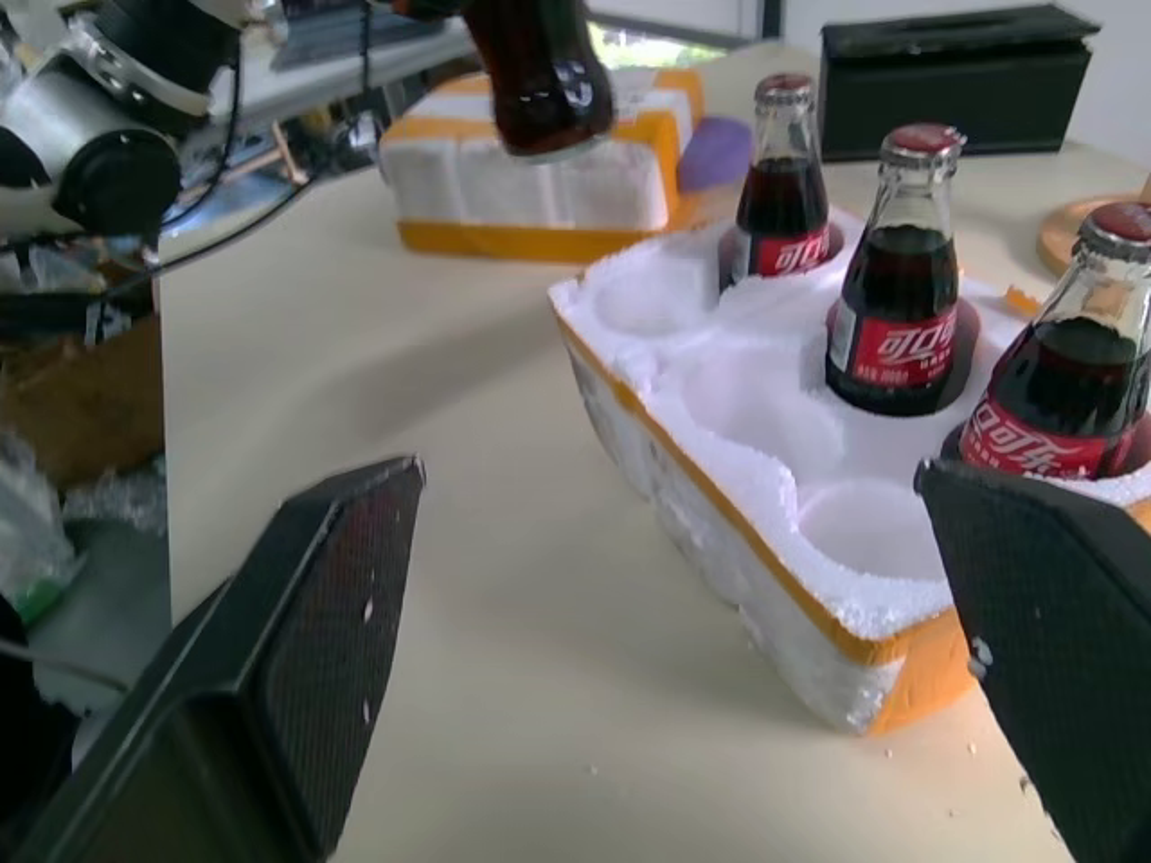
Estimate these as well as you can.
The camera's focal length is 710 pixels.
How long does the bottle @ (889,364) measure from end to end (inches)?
~4.7 inches
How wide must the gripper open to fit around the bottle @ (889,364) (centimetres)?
~4.1 centimetres
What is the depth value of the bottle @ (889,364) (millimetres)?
~306 millimetres
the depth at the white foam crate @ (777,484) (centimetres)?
~26.3 centimetres
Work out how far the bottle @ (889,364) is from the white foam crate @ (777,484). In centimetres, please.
~9.0 centimetres
